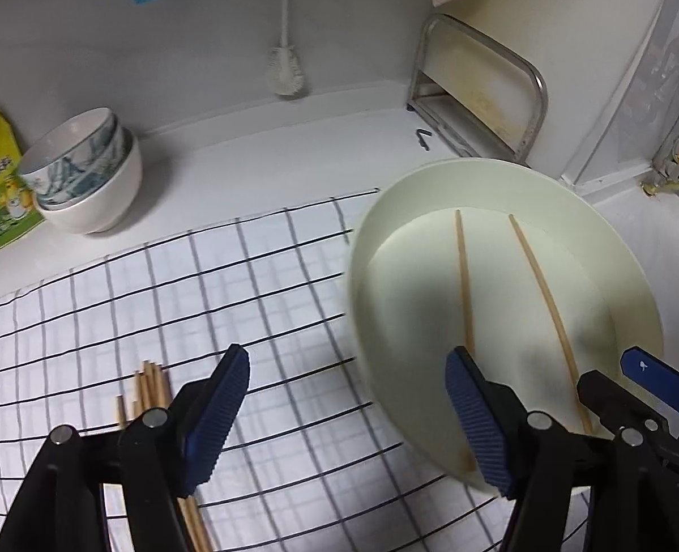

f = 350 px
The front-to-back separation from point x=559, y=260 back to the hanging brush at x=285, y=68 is 4.9 centimetres.
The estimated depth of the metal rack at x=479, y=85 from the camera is 33.9 centimetres.
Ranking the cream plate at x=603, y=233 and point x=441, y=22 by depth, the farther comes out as point x=441, y=22.
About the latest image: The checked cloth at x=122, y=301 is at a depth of 28.0 centimetres.
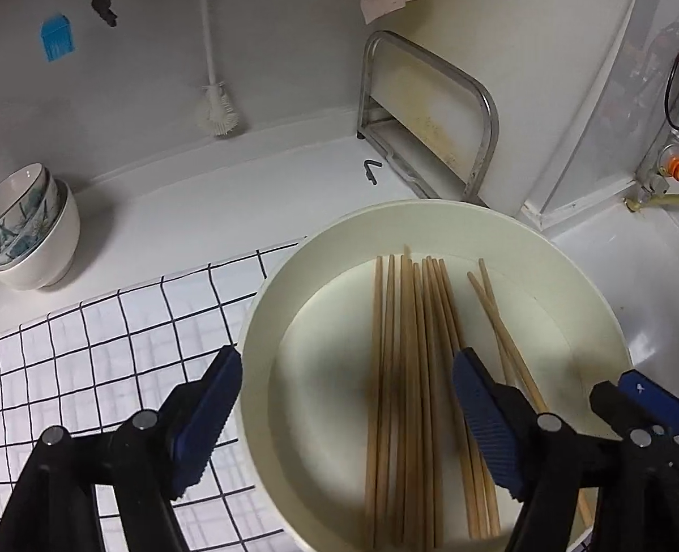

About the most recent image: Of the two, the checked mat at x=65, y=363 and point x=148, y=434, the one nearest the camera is point x=148, y=434.
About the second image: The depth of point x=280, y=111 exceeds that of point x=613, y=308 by 8.4 centimetres.
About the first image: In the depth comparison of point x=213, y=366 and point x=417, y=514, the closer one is point x=417, y=514.
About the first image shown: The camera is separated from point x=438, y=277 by 29.0 centimetres.
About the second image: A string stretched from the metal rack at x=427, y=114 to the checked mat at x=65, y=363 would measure 44.5 centimetres.
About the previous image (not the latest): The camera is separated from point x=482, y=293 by 28.4 centimetres.
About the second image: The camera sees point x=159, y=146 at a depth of 35.7 centimetres.
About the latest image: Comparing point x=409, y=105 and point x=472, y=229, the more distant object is point x=409, y=105.
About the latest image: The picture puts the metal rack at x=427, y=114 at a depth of 32.8 centimetres.
